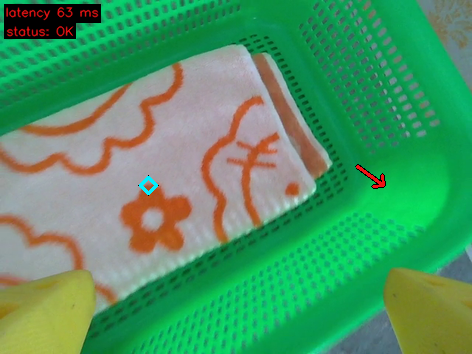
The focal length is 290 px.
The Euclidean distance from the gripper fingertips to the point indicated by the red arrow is 18.7 cm.
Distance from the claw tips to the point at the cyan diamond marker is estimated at 13.1 cm.
